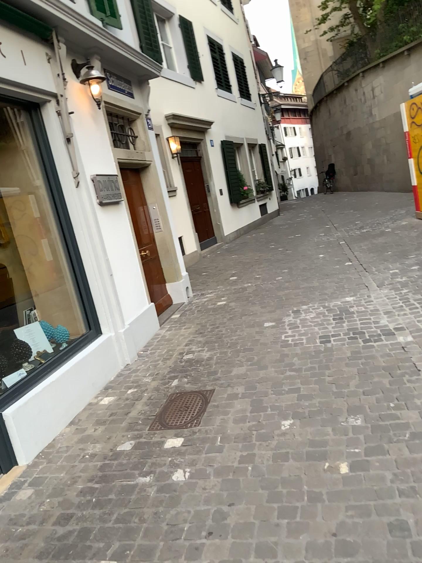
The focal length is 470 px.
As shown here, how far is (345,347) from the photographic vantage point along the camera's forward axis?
372 cm

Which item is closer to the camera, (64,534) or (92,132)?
(64,534)

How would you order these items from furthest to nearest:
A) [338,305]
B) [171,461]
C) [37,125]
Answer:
[338,305], [37,125], [171,461]

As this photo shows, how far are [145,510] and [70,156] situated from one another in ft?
9.94

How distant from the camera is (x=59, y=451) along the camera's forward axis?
9.79 feet

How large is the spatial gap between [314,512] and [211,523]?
0.45 metres

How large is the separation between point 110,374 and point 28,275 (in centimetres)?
122

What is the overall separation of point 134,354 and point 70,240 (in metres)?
1.24

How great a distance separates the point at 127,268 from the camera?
4.78 m

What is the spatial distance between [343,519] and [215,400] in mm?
1428

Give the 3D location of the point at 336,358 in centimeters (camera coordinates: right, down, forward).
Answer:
(94, 60, 355)

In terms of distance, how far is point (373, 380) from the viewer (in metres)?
3.08

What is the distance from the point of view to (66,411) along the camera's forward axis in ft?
11.1

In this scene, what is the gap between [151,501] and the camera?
2.30 m

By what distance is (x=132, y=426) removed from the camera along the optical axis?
3113 mm

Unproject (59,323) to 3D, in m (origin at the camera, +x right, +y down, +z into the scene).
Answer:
(-1.40, 0.40, 4.29)

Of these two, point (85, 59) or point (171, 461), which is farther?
point (85, 59)

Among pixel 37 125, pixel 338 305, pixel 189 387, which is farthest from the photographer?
pixel 338 305

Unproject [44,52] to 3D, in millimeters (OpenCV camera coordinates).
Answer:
(-1346, -1820, 3752)

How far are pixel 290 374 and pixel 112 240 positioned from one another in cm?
219

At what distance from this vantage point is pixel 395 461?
2.24 metres

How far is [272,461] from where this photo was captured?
2428mm

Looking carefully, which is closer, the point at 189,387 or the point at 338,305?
the point at 189,387
